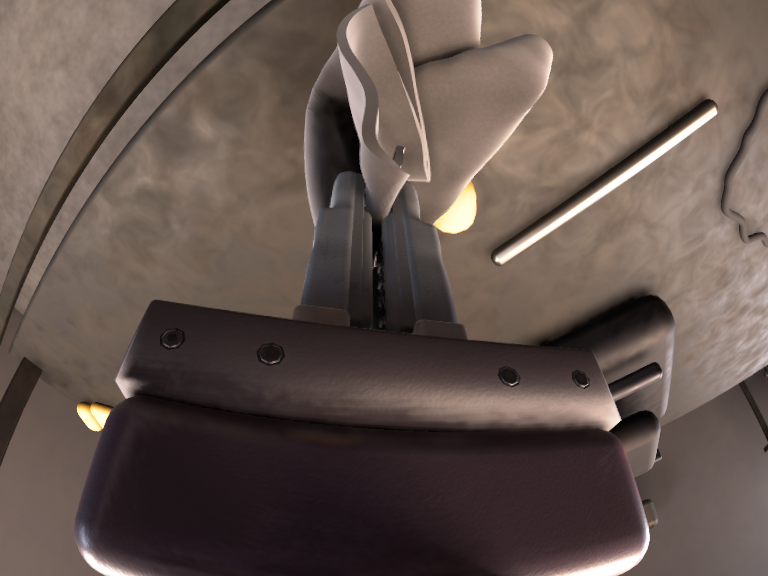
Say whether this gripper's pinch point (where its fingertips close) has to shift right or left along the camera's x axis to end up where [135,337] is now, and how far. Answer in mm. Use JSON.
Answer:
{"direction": "left", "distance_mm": 38}

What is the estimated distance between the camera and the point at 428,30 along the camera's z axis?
0.18m

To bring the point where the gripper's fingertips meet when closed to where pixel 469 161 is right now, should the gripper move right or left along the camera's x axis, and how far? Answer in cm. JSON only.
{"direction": "right", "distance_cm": 5.8}

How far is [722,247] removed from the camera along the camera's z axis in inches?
18.01

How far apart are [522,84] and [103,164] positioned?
59.14 inches

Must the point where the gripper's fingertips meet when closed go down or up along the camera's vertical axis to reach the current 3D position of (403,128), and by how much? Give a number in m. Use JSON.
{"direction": "up", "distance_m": 0.059}

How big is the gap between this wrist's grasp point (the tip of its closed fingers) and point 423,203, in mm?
113

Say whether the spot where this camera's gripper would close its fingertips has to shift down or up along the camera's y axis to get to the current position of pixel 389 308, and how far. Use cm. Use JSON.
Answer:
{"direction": "down", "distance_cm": 3.7}

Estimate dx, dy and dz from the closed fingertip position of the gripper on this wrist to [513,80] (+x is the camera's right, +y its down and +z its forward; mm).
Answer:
(79, -85, 37)

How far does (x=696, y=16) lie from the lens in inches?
9.43

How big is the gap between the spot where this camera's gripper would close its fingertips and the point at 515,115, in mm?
115

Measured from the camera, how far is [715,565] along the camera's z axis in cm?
131.4

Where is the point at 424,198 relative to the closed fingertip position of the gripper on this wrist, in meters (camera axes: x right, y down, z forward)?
(0.033, -0.028, 0.102)

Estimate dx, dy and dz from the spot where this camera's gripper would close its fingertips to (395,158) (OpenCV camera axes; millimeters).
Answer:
(11, -29, 24)

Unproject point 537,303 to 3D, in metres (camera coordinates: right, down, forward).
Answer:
(0.222, 0.022, 0.524)

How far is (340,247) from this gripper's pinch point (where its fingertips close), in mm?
53

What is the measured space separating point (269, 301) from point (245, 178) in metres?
0.18

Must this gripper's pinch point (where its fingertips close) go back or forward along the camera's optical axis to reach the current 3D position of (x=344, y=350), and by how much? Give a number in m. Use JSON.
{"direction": "back", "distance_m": 0.085}

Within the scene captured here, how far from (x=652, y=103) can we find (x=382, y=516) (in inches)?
18.55

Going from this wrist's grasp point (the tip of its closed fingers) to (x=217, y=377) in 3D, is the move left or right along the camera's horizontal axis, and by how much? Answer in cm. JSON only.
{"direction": "left", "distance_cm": 2.1}
